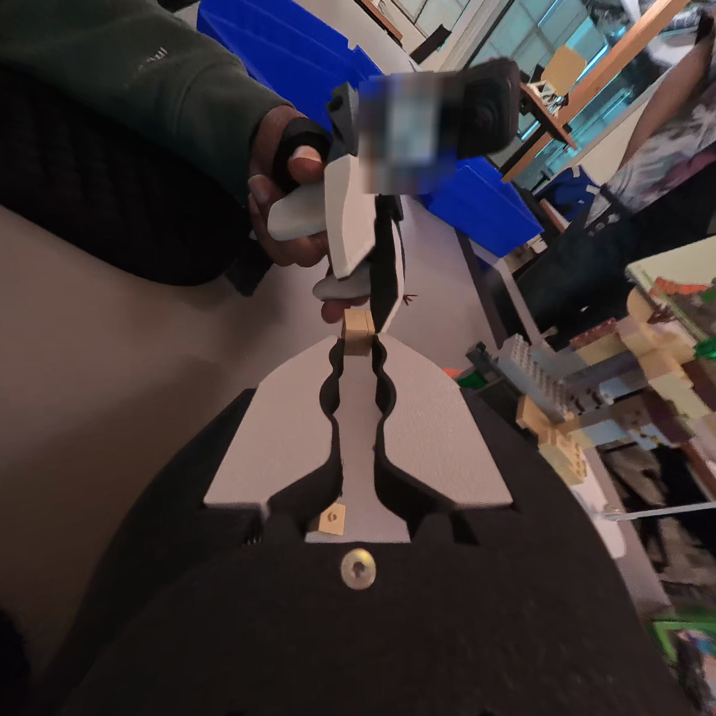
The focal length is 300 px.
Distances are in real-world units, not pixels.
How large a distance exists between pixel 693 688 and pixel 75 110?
2.354ft

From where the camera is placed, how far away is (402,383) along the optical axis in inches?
3.84

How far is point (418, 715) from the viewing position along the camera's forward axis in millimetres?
36

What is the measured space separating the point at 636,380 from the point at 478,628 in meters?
0.26

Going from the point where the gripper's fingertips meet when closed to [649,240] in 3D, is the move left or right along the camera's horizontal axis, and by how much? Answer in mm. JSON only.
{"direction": "right", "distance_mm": 655}

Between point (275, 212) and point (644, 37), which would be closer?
point (275, 212)

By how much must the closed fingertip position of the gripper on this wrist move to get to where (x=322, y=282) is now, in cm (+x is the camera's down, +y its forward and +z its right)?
(-4.2, 5.5, -2.4)

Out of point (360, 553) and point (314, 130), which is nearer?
point (360, 553)

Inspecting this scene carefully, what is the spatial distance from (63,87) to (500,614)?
351mm

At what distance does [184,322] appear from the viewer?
0.654 feet

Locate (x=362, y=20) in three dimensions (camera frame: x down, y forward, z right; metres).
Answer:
(-1.291, 1.150, 0.018)

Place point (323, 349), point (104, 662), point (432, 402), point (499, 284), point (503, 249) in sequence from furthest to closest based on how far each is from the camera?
1. point (503, 249)
2. point (499, 284)
3. point (323, 349)
4. point (432, 402)
5. point (104, 662)

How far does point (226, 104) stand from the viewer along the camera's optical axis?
20.3 centimetres

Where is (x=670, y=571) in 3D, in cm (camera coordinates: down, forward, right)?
(140.1, 196.8, 204.6)

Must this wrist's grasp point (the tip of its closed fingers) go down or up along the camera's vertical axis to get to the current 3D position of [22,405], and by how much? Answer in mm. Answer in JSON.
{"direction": "down", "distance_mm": 30}

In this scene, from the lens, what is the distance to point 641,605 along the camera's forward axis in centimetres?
33.8

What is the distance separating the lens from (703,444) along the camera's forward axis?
1.20 m

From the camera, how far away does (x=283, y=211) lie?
15.5cm

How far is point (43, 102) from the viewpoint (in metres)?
0.20

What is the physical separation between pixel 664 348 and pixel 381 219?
7.87 inches

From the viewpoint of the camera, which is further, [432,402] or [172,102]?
[172,102]

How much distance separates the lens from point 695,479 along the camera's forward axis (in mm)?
1308

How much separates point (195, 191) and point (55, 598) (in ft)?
0.85

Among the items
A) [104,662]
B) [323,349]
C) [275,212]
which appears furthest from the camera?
[275,212]

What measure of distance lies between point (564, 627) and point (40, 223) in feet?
0.92

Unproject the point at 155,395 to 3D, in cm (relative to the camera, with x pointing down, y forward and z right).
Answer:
(2.1, 16.8, -11.3)

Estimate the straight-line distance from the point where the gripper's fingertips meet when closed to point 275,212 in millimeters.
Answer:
82
